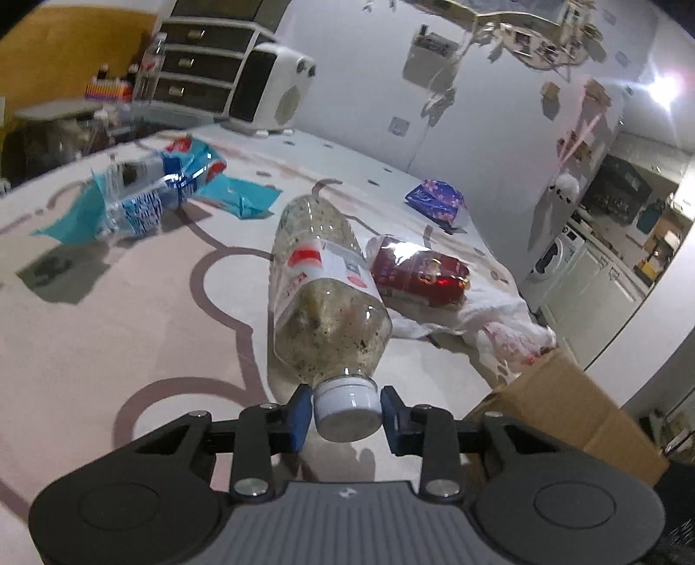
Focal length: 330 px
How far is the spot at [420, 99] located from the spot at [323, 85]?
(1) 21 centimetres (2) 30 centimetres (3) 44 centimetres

2

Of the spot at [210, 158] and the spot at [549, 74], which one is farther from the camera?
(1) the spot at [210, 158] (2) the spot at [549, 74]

2

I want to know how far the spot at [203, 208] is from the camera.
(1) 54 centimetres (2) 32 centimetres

2

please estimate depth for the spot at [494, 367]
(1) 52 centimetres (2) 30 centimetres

2

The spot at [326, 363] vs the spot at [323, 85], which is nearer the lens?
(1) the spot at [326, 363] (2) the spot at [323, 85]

1

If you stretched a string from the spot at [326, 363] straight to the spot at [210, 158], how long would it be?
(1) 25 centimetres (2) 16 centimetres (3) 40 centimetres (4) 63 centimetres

1

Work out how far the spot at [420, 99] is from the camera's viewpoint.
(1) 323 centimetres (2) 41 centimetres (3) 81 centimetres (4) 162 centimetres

3

